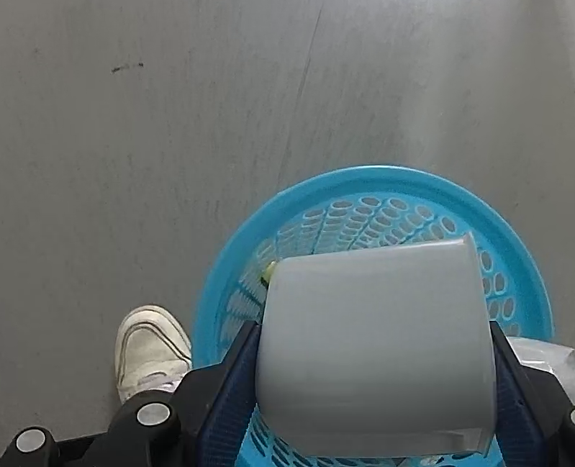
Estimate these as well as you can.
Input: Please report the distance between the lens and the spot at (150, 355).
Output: 43.8 cm.
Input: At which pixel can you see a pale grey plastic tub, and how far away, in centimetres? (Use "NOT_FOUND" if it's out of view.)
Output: (371, 324), 10.1 cm
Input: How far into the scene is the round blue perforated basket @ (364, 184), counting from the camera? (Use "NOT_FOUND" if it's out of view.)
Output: 30.9 cm.
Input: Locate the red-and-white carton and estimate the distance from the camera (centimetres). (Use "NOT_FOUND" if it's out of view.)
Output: NOT_FOUND
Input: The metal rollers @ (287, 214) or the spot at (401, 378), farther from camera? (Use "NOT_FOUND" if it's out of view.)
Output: NOT_FOUND
